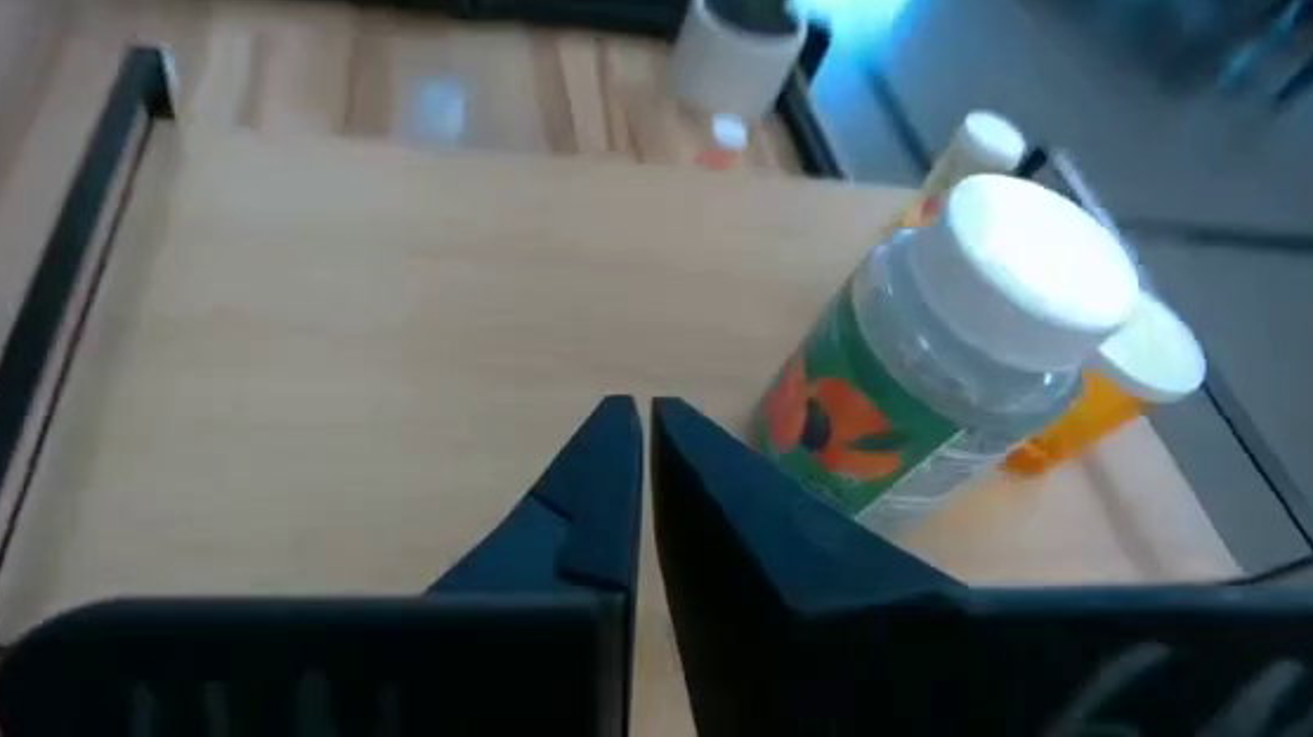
[INFO] the white cap at (1023, 272) span across: 44 mm
[INFO] camera depth of the bottle at (929, 374): 186 mm
[INFO] camera-to-white cap at (1023, 272) distance: 170 mm
